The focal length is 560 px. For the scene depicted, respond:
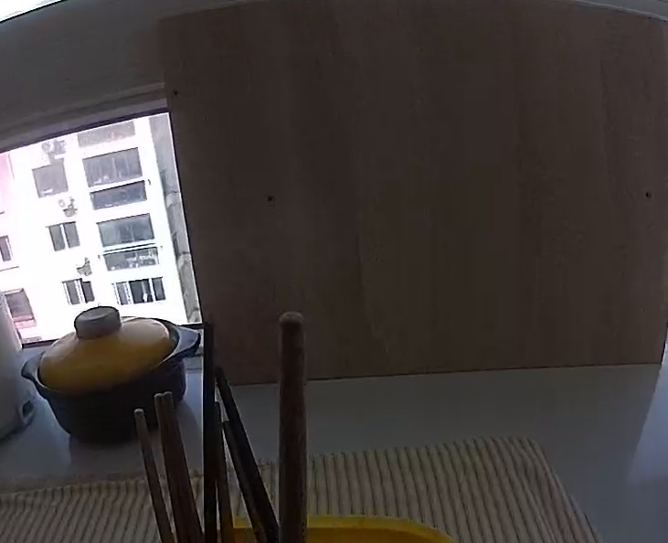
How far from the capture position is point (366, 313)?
600 millimetres

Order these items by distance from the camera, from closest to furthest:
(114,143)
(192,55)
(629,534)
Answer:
(629,534) < (192,55) < (114,143)

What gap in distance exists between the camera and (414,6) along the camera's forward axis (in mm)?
514

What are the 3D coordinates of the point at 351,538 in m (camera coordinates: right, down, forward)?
(0.009, 0.116, 0.227)

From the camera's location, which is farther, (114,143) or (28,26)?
(114,143)

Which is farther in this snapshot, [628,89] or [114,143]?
[114,143]

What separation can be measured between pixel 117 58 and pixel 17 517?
1.550ft

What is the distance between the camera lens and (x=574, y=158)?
555 mm

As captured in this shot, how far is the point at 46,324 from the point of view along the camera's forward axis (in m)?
0.712

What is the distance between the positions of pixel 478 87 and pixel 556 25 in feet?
0.383

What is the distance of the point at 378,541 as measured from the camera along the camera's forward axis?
0.226 meters

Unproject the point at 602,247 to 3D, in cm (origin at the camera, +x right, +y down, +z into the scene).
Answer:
(29.8, -4.1, 58.1)

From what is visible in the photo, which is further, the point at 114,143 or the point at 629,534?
the point at 114,143

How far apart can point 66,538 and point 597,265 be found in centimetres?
60.1

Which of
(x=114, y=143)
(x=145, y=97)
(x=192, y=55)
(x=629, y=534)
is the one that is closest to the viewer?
(x=629, y=534)

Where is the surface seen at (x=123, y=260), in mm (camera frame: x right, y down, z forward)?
(-266, -22, 688)

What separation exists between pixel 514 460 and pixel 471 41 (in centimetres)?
40.0

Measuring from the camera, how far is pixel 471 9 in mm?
514

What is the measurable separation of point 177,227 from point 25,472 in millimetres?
341

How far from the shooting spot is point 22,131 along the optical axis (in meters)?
0.581

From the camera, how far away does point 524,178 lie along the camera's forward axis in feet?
1.844

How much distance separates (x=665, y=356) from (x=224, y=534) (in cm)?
62.6

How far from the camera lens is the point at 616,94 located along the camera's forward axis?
0.535 metres
